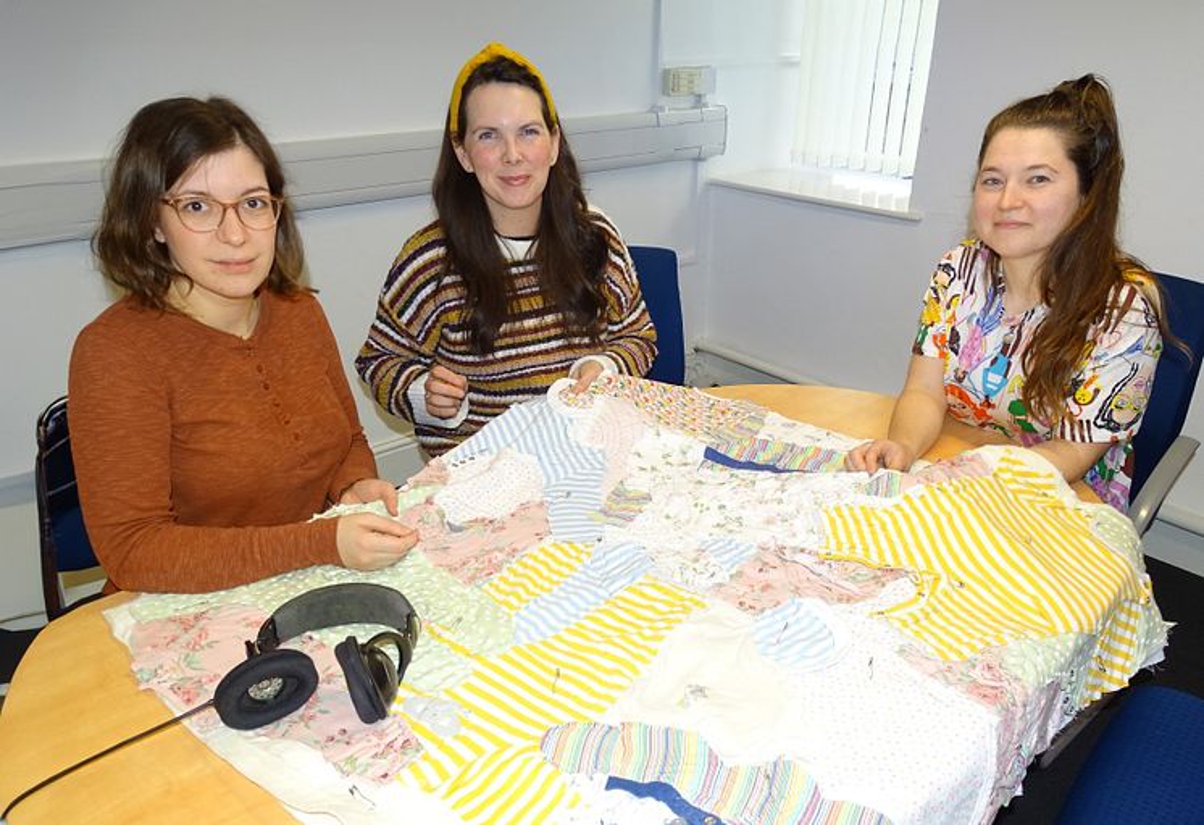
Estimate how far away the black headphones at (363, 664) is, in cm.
97.4
